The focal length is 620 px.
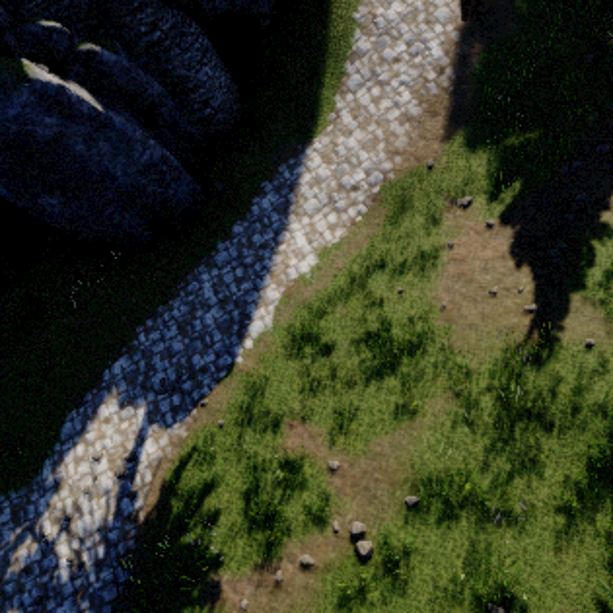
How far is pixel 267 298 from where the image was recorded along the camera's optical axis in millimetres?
15906

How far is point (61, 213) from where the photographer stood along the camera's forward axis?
1668 centimetres

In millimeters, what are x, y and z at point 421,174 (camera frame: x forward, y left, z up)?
(16674, -2780, 3237)

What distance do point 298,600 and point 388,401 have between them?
445 centimetres

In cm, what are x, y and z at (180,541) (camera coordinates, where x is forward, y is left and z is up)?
(1262, 272, -505)

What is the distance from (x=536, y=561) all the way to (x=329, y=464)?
4106 millimetres

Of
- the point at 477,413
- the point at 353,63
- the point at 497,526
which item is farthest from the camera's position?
the point at 353,63

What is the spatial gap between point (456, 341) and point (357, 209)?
4.74 m

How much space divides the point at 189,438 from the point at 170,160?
7721 millimetres

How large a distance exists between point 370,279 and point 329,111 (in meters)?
5.88

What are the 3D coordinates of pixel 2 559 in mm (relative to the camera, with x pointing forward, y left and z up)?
(13379, 7159, -5970)

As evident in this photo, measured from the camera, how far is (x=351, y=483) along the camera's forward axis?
12.5 metres

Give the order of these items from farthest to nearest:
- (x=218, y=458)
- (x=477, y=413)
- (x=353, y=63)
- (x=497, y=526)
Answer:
(x=353, y=63) → (x=218, y=458) → (x=477, y=413) → (x=497, y=526)

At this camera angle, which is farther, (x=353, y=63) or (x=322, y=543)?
(x=353, y=63)

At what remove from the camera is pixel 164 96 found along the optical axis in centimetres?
1776

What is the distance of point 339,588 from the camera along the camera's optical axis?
1134cm

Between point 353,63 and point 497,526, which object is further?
point 353,63

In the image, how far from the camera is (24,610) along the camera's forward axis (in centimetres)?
1255

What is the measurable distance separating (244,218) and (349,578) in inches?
403

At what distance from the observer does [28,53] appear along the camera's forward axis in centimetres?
1524

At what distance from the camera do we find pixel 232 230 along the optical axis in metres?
17.7

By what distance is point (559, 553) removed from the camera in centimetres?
1089

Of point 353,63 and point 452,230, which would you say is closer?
point 452,230
